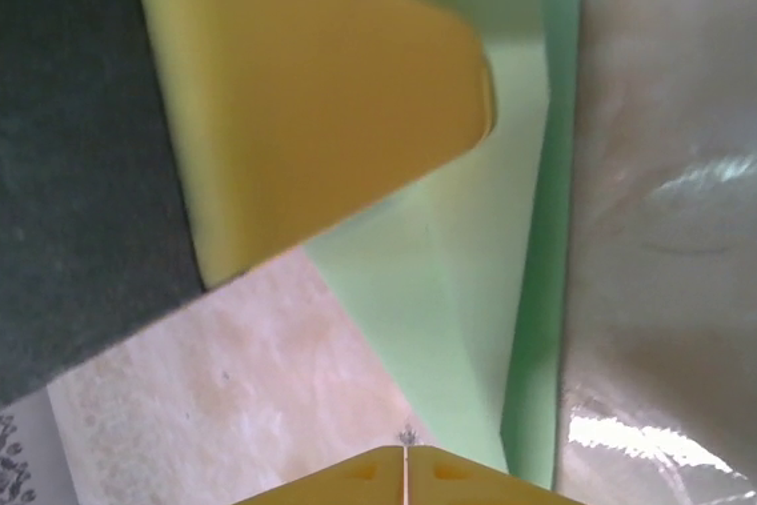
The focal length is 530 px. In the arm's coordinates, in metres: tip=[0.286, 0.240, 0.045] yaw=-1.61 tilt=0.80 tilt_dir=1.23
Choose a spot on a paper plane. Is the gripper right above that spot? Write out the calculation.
Paper plane: at (471, 321)
Where the gripper would land: (516, 402)
Error right in the picture ≈ -0.013 m
Error up in the picture ≈ 0.017 m
Picture right, in the arm's axes = (cos(yaw), sin(yaw)) = (cos(-1.61), sin(-1.61)) = (-0.039, -0.999)
Picture up, in the arm's axes = (-sin(yaw), cos(yaw)) = (0.999, -0.039)
Move = error right × picture right + error up × picture up = -0.013 × (-0.039, -0.999) + 0.017 × (0.999, -0.039) = (0.017, 0.012) m
New position = tip + move = (0.286, 0.240) + (0.017, 0.012) = (0.303, 0.252) m
Length of the move = √(0.017² + 0.012²) = 0.021 m
Lined up (within 0.02 m)? 0.021 ≥ 0.02, so no
